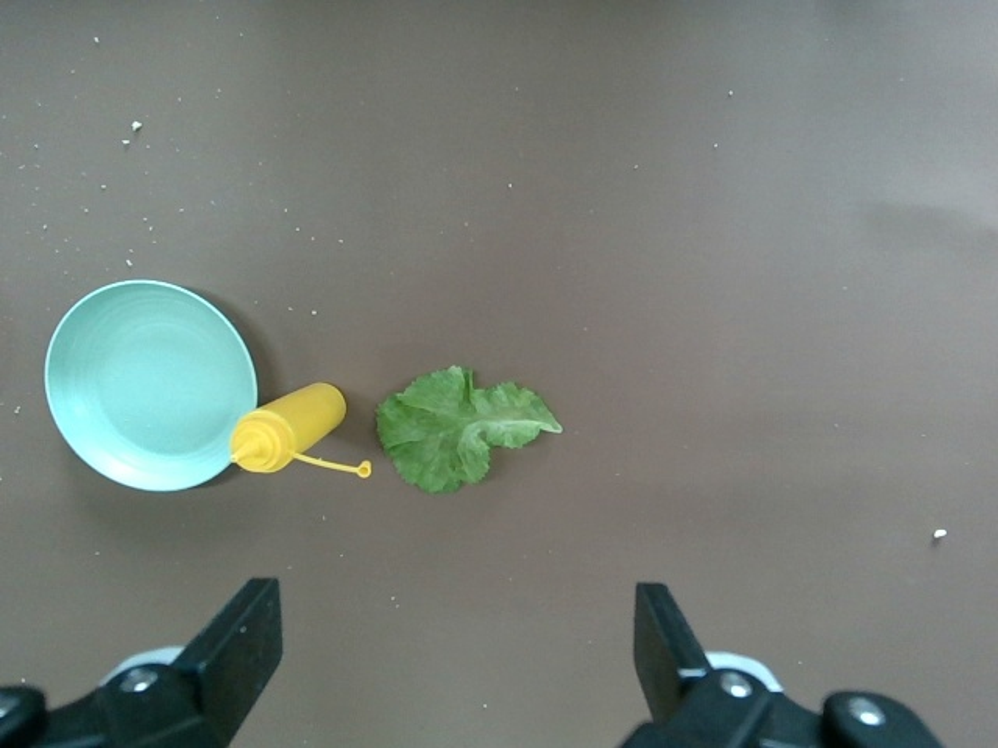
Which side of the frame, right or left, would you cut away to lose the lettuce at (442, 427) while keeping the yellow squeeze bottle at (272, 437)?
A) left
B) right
B)
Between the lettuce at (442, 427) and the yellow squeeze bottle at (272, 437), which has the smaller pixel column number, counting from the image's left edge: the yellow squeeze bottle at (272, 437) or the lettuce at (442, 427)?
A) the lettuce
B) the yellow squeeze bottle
B)
